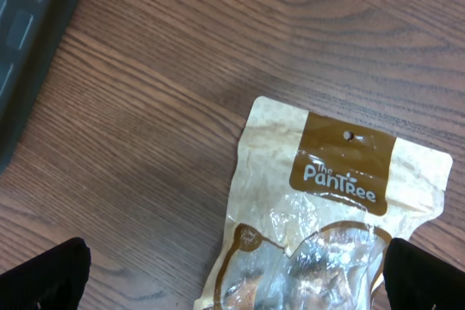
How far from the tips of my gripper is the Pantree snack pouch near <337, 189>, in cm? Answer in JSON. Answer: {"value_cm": 12.8}
